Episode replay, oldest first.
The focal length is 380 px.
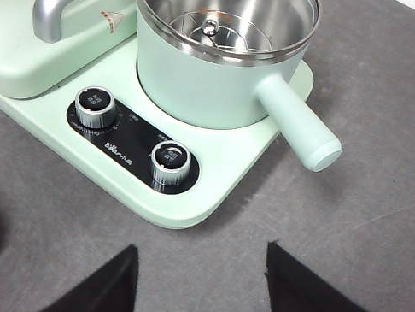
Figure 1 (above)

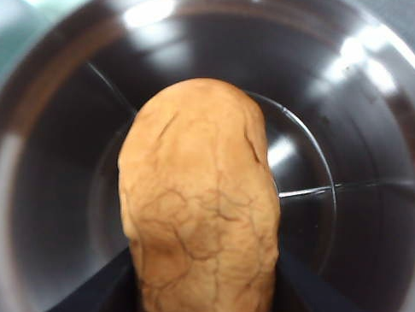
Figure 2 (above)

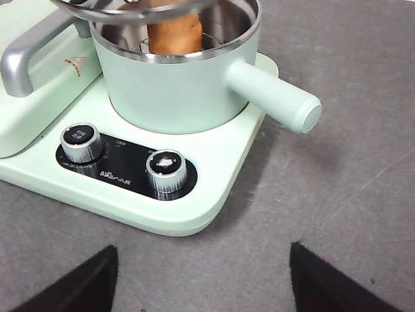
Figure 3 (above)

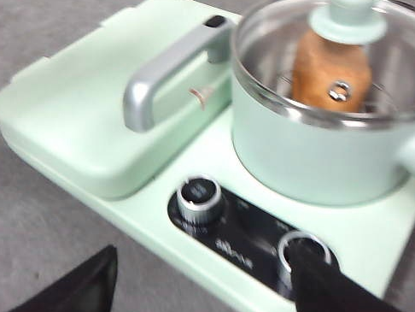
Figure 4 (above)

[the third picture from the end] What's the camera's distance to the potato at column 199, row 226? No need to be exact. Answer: about 0.09 metres
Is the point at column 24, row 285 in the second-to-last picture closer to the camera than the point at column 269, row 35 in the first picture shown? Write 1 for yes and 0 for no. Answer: 1
